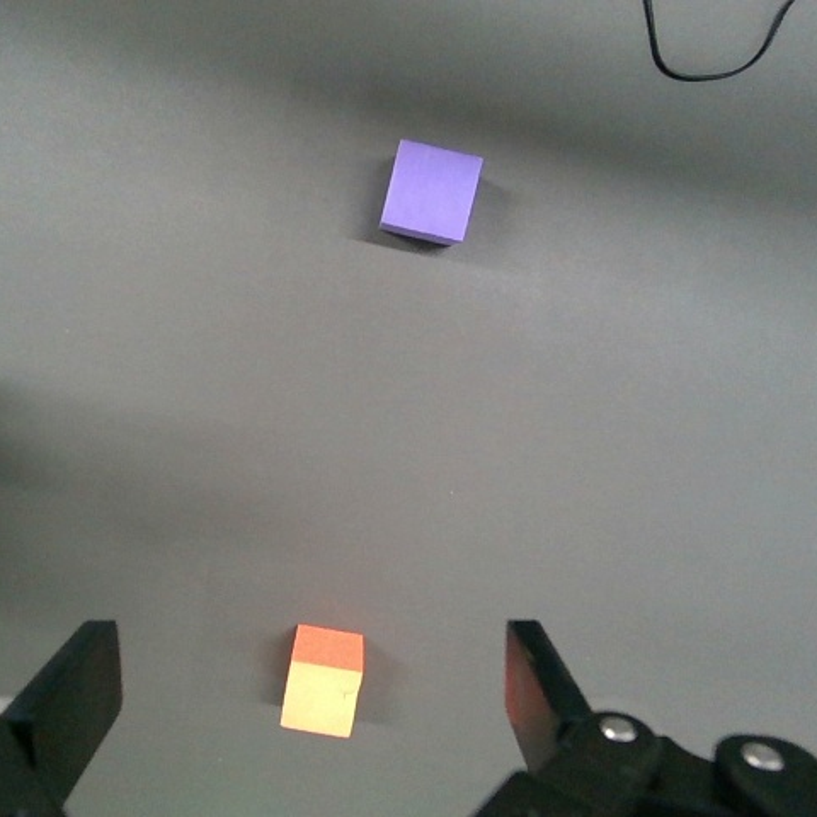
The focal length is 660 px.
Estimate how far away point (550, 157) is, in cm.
52.8
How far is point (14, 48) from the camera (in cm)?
52.0
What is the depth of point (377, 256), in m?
0.54
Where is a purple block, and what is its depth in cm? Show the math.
Location: (434, 179)
Edges: (420, 237), (441, 148)
Apparent size = √((441 − 420)² + (237 − 148)²) = 91 px
Actual size ≈ 6.5 cm
Depth = focal length × actual size / apparent size = 660 × 6.5 / 91 = 47.1 cm
